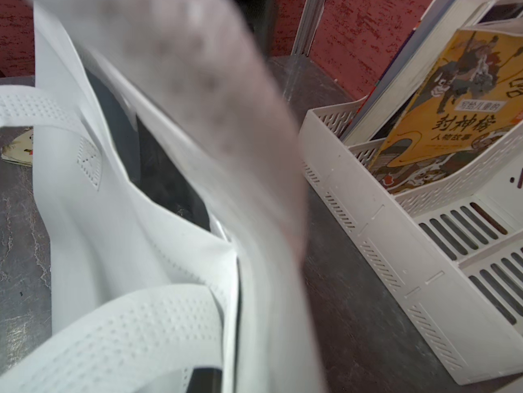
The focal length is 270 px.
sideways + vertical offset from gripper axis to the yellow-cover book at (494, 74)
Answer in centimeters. 26.3 right and 6.0 up
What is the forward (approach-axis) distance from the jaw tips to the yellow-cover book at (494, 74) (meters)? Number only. 0.224
